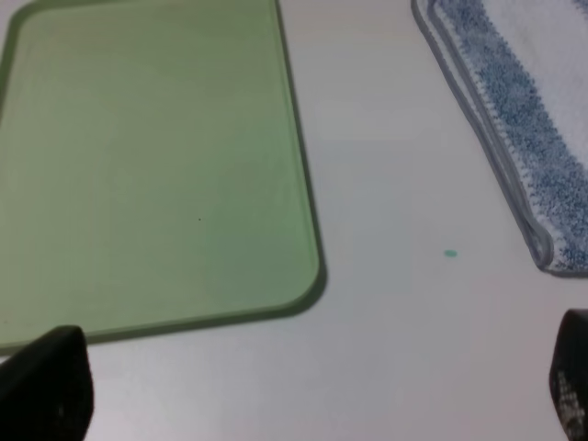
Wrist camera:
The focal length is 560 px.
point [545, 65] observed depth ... 19.6 inches
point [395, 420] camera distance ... 13.5 inches
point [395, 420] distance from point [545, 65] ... 13.4 inches
